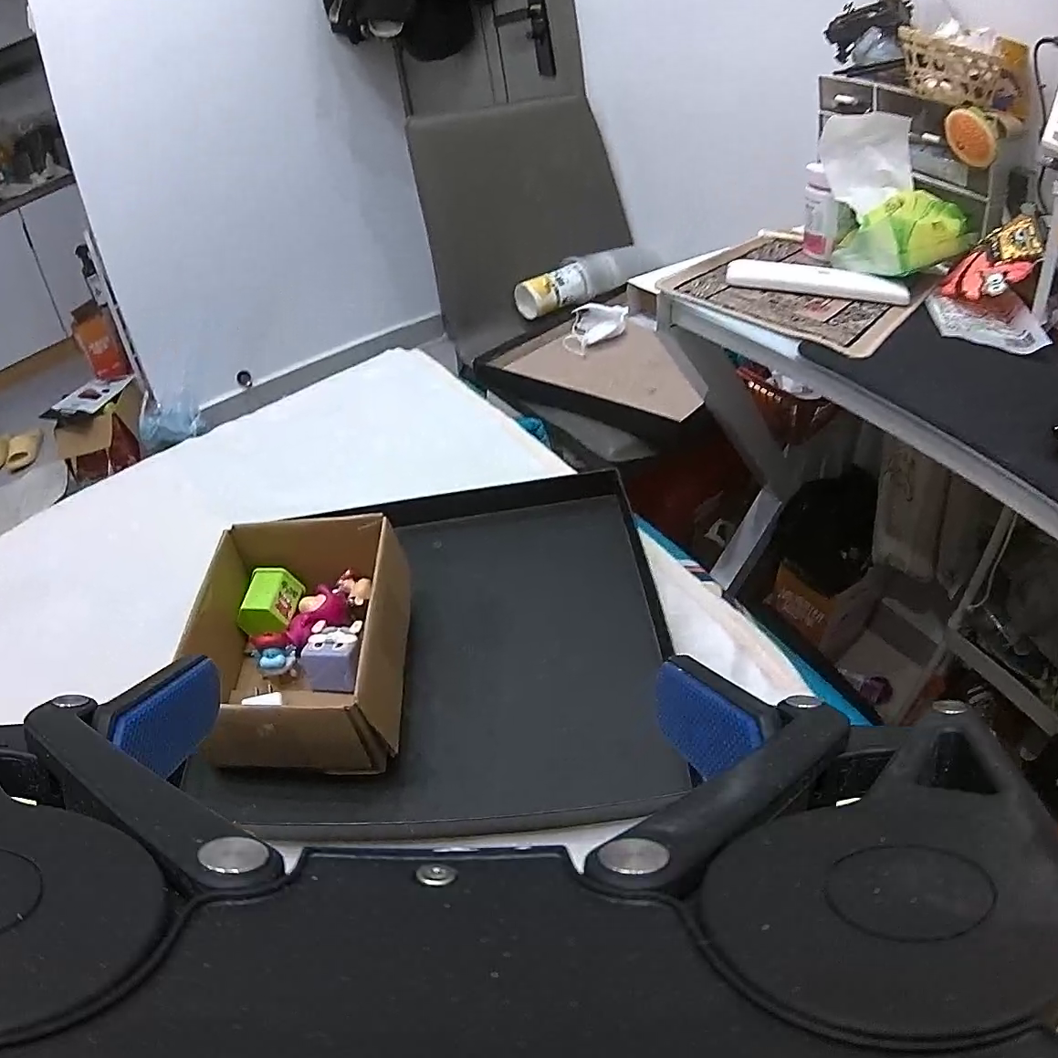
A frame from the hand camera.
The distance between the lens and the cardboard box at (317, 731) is 17 inches.
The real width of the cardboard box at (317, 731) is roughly 7 inches.
